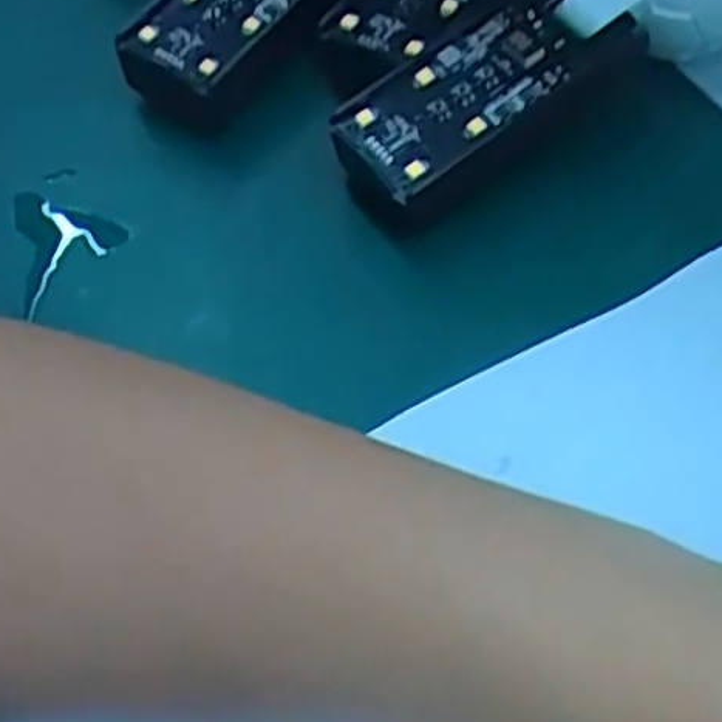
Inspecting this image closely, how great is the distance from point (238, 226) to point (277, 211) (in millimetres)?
15

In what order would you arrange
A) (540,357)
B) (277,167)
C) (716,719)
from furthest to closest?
(277,167), (540,357), (716,719)

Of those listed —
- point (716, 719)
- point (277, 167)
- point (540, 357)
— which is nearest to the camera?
point (716, 719)

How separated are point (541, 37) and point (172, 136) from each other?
135 mm

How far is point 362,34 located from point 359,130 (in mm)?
52

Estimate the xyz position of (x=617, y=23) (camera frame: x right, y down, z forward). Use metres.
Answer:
(0.088, -0.116, 0.349)

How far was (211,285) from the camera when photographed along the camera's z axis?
1.139 feet

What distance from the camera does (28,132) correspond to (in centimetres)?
50.1

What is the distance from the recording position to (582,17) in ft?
1.143

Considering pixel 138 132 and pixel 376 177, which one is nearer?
pixel 376 177

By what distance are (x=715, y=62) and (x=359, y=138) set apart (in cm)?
13.8

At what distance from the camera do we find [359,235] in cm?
34.4

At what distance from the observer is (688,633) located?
0.213 metres

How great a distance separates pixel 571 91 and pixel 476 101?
0.109 ft

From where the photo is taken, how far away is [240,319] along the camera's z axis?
349 millimetres

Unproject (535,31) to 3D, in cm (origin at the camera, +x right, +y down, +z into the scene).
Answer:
(5.9, -11.1, 34.5)

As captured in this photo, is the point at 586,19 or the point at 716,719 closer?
the point at 716,719

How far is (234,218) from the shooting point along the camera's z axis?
35.3 cm

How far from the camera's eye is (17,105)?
1.526 feet

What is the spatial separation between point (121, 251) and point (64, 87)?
0.149 metres

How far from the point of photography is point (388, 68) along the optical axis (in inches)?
13.81

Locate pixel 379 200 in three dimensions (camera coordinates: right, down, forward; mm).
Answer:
(6, -53, 338)
